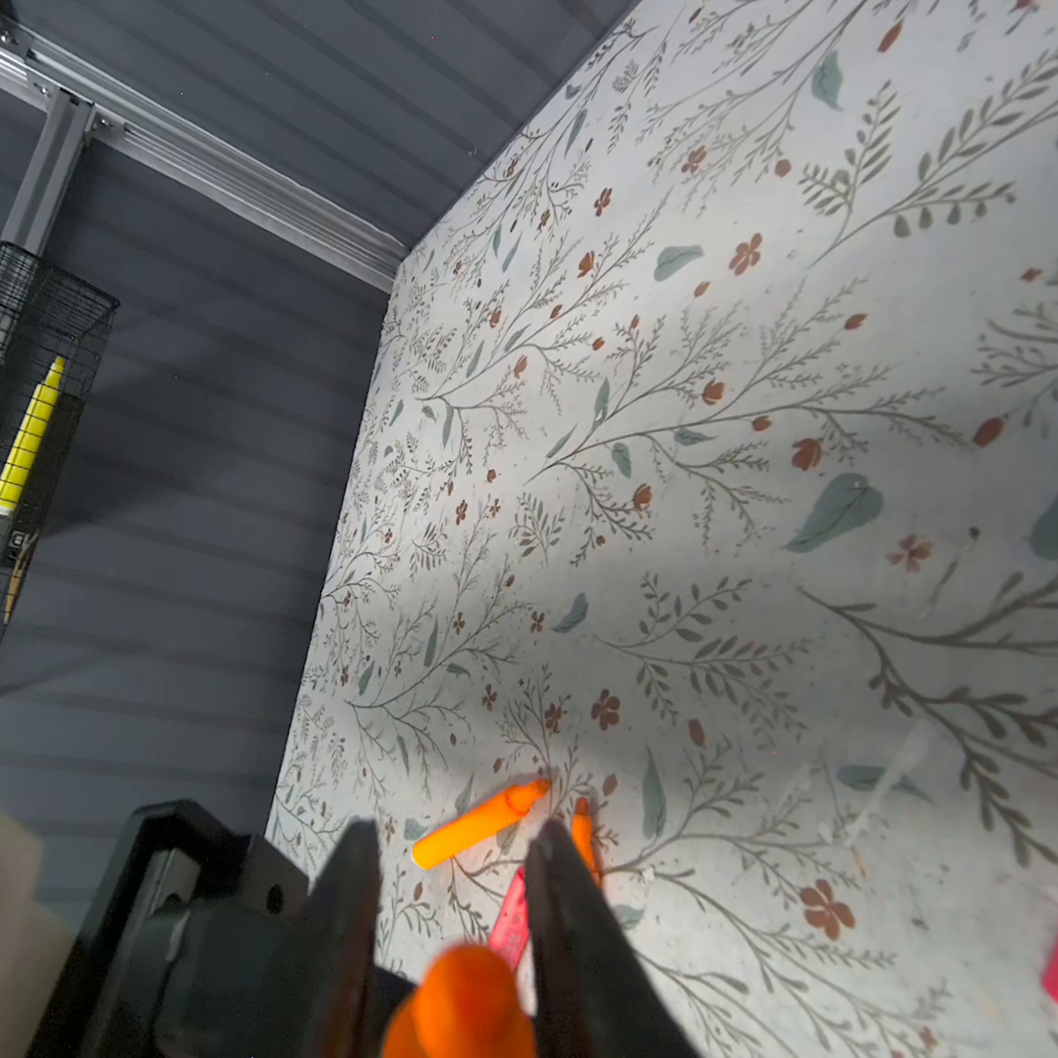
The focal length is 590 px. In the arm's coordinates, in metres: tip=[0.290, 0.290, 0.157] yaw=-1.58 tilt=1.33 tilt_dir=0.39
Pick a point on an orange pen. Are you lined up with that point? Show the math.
Orange pen: at (509, 806)
Going straight down, the gripper lands at: (451, 854)
Offset right in the image ≈ -0.157 m (as if seen from straight overhead; perspective puts the point's pixel right of the landing spot)
Offset up in the image ≈ 0.051 m
Image right, in the arm's axes = (cos(yaw), sin(yaw)) = (cos(-1.58), sin(-1.58)) = (-0.009, -1.000)
Image up, in the arm's axes = (-sin(yaw), cos(yaw)) = (1.000, -0.009)
Move = offset right × image right + offset up × image up = -0.157 × (-0.009, -1.000) + 0.051 × (1.000, -0.009) = (0.052, 0.157) m
Target = tip + move = (0.290, 0.290) + (0.052, 0.157) = (0.342, 0.447) m
Distance to move = √(0.052² + 0.157²) = 0.165 m
Lined up (within 0.02 m)? 0.165 ≥ 0.02, so no
